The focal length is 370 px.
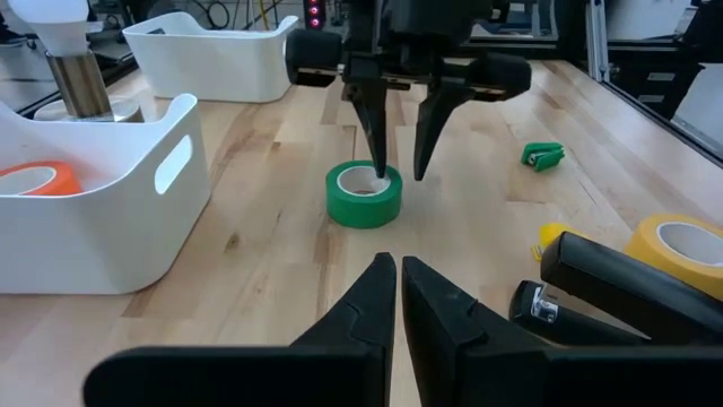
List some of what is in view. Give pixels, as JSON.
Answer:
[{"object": "green tape", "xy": [364, 195]}]

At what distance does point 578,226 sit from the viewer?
0.289 meters

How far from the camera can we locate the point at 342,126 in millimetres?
425

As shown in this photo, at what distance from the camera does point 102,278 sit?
0.214 meters

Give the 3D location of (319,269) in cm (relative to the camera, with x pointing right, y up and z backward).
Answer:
(-3.1, -4.2, -24.8)

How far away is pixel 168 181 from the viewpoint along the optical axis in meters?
0.244

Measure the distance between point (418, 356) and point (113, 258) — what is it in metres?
0.197

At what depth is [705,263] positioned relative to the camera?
0.740 feet

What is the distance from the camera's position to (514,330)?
0.063m

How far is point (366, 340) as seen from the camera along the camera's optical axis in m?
0.060

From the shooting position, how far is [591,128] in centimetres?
43.2

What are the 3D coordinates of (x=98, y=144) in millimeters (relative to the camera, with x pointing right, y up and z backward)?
(-217, 52, -295)

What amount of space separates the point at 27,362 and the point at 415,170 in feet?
0.883

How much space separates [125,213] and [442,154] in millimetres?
283

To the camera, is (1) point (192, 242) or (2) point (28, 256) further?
(1) point (192, 242)

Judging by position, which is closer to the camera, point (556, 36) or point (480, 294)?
point (480, 294)

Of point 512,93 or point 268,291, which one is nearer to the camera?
point 268,291

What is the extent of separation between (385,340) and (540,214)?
0.910ft
